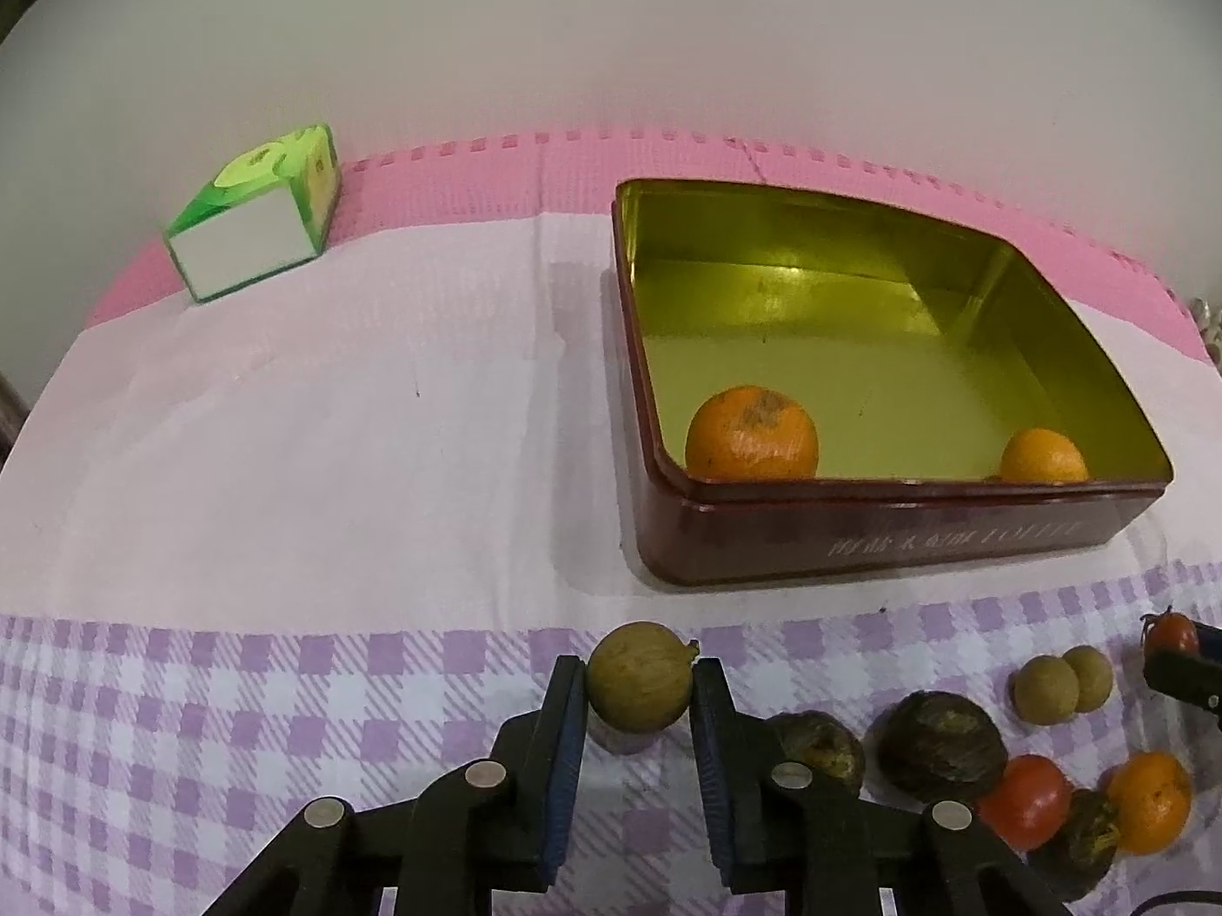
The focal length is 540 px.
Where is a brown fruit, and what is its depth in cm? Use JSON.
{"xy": [640, 676], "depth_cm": 10.8}
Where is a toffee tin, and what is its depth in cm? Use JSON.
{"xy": [894, 546], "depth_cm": 15.0}
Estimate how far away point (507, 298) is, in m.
0.226
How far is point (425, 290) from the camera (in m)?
0.230
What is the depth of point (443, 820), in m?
0.066
